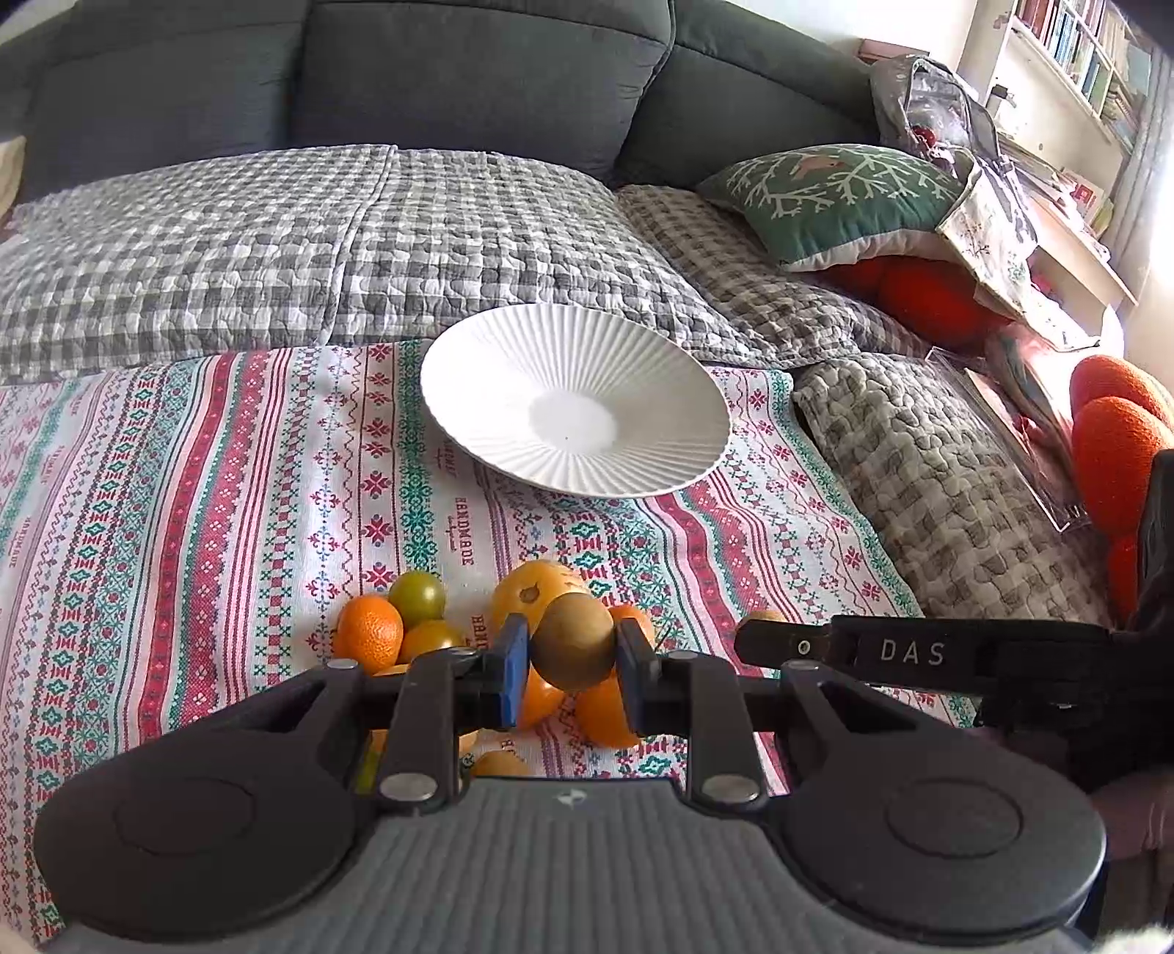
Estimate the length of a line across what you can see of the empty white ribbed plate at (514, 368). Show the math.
True size ≈ 20.9 cm
Edges: (422, 361), (727, 440)
Size in the image = √((727 - 422)² + (440 - 361)²) = 315 px
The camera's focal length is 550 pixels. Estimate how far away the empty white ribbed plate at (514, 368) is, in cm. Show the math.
Depth = focal length × true size / size in the image = 550 × 20.9 / 315 = 36.5 cm
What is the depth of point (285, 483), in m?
0.293
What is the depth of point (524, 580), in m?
0.258
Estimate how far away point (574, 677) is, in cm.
13.5
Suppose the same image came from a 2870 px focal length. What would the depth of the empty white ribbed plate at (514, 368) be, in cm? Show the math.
Depth = focal length × true size / size in the image = 2870 × 20.9 / 315 = 190.4 cm
